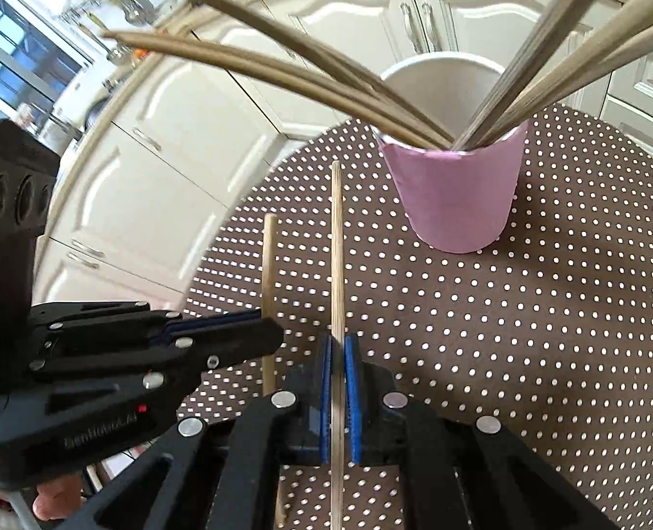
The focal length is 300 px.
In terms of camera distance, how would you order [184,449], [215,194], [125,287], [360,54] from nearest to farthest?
1. [184,449]
2. [360,54]
3. [125,287]
4. [215,194]

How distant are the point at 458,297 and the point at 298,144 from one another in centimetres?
125.4

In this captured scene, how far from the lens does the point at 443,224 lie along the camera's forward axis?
15.6 centimetres

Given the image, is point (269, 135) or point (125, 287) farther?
point (269, 135)

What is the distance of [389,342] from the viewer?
191mm

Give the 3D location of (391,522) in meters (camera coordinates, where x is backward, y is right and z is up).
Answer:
(-0.141, 0.042, -0.173)

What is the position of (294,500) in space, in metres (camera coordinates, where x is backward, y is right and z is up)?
(-0.173, -0.026, -0.177)

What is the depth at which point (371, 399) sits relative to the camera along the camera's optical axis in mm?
81

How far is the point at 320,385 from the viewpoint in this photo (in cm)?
8.5

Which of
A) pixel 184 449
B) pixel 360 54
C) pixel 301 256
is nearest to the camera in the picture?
pixel 184 449

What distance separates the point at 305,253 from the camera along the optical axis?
0.242 meters

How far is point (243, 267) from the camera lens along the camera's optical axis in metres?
0.266

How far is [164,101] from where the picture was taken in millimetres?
797

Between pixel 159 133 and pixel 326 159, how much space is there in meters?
0.883

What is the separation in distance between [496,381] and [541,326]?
4.5cm

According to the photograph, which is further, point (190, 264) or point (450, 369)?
point (190, 264)

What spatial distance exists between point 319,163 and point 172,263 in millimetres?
1044

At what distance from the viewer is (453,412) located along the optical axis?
0.512 feet

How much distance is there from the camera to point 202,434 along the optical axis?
0.062 meters

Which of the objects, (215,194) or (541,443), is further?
(215,194)

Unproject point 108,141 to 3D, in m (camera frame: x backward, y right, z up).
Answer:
(-0.703, -0.694, 0.393)

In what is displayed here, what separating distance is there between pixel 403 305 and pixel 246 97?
1178 millimetres

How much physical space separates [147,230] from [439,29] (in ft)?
3.580
